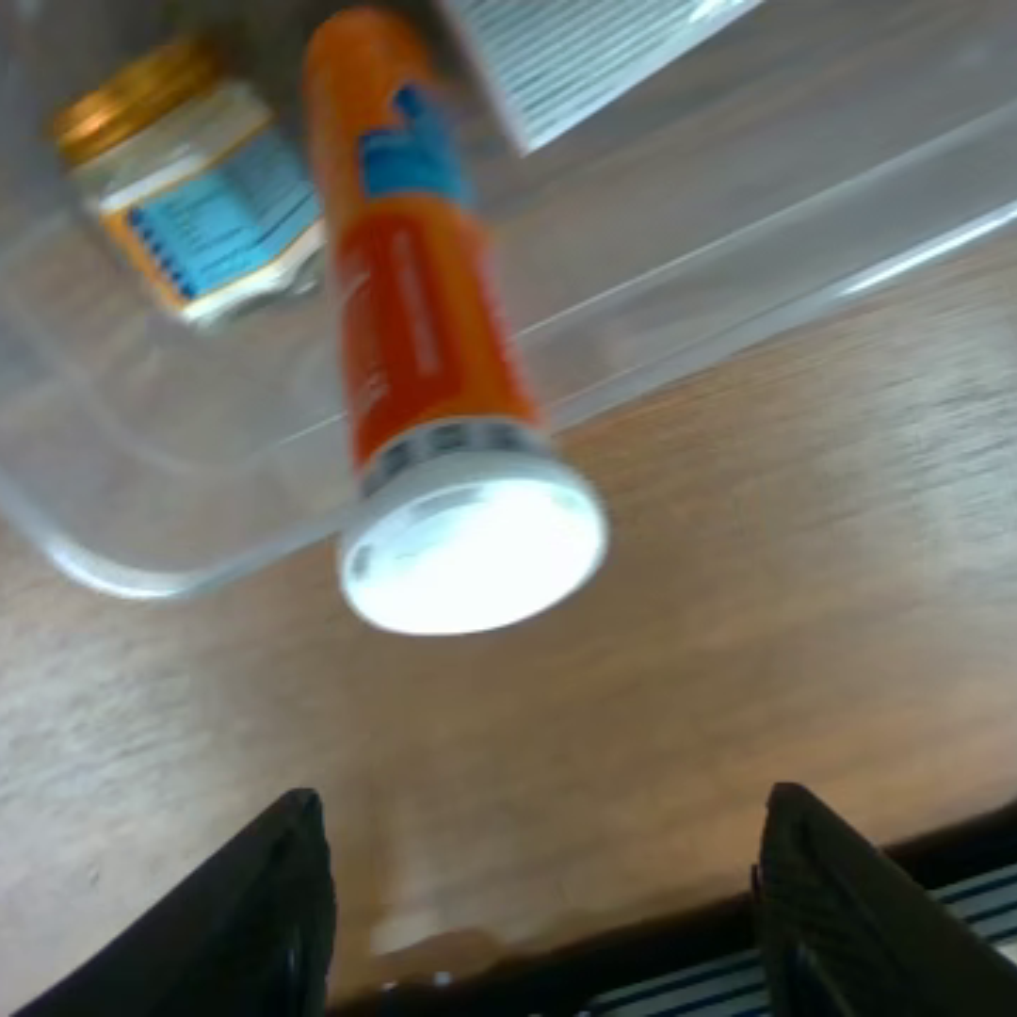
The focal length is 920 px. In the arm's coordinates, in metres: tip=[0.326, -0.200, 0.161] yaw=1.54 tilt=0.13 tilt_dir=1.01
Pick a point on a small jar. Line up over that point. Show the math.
Small jar: at (185, 159)
Where the gripper would land: (517, 626)
Offset right in the picture ≈ -0.055 m
Offset up in the picture ≈ 0.047 m
Picture right, in the arm's axes = (cos(yaw), sin(yaw)) = (cos(1.54), sin(1.54)) = (0.031, 1.000)
Picture up, in the arm's axes = (-sin(yaw), cos(yaw)) = (-1.000, 0.031)
Move = offset right * picture right + offset up * picture up = -0.055 * (0.031, 1.000) + 0.047 * (-1.000, 0.031) = (-0.049, -0.054) m
Target = tip + move = (0.326, -0.200) + (-0.049, -0.054) = (0.277, -0.254) m
Length of the move = sqrt((-0.049)^2 + (-0.054)^2) = 0.073 m
Lined up already (within 0.02 m)? 0.073 >= 0.02, so no
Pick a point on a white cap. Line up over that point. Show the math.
White cap: at (473, 540)
Where the gripper would land: (517, 626)
Offset right in the picture ≈ -0.005 m
Offset up in the picture ≈ 0.016 m
Picture right, in the arm's axes = (cos(yaw), sin(yaw)) = (cos(1.54), sin(1.54)) = (0.031, 1.000)
Picture up, in the arm's axes = (-sin(yaw), cos(yaw)) = (-1.000, 0.031)
Move = offset right * picture right + offset up * picture up = -0.005 * (0.031, 1.000) + 0.016 * (-1.000, 0.031) = (-0.016, -0.005) m
Target = tip + move = (0.326, -0.200) + (-0.016, -0.005) = (0.310, -0.205) m
Length of the move = sqrt((-0.016)^2 + (-0.005)^2) = 0.017 m
Lined up already (within 0.02 m)? 0.017 < 0.02, so yes
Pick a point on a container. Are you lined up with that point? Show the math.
Container: at (863, 128)
Where the gripper would land: (517, 626)
Offset right in the picture ≈ 0.099 m
Offset up in the picture ≈ 0.046 m
Picture right, in the arm's axes = (cos(yaw), sin(yaw)) = (cos(1.54), sin(1.54)) = (0.031, 1.000)
Picture up, in the arm's axes = (-sin(yaw), cos(yaw)) = (-1.000, 0.031)
Move = offset right * picture right + offset up * picture up = 0.099 * (0.031, 1.000) + 0.046 * (-1.000, 0.031) = (-0.043, 0.100) m
Target = tip + move = (0.326, -0.200) + (-0.043, 0.100) = (0.283, -0.100) m
Length of the move = sqrt((-0.043)^2 + 0.100^2) = 0.109 m
Lined up (within 0.02 m)? 0.109 >= 0.02, so no
